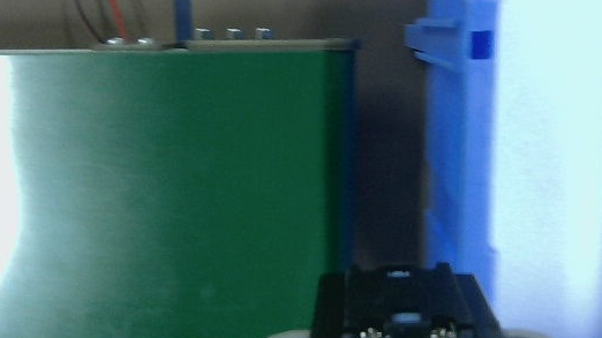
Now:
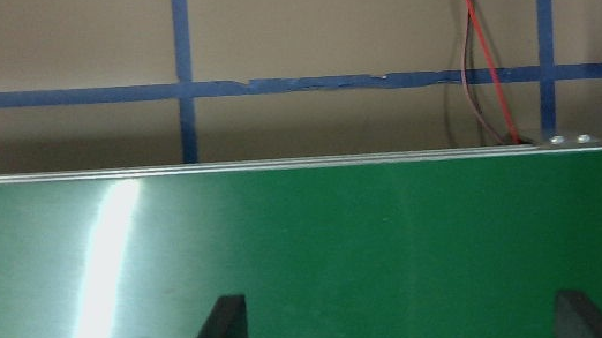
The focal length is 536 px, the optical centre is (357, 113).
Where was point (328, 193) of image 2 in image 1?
out of view
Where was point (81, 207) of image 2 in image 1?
out of view
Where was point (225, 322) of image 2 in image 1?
on the gripper
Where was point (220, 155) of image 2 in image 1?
out of view
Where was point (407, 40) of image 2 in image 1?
out of view
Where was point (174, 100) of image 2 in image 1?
out of view
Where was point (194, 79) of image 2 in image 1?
out of view
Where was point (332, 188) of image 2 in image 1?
out of view
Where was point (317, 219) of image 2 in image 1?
out of view
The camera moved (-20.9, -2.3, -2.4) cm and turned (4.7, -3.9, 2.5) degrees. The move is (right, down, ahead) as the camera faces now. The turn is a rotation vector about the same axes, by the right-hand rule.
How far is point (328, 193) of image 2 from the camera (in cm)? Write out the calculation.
Match in image 1: out of view, so can't triangulate
Depth by eye ≈ 28.6 cm
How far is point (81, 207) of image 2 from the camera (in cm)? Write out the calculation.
Match in image 1: out of view, so can't triangulate
Depth by eye ≈ 28.5 cm
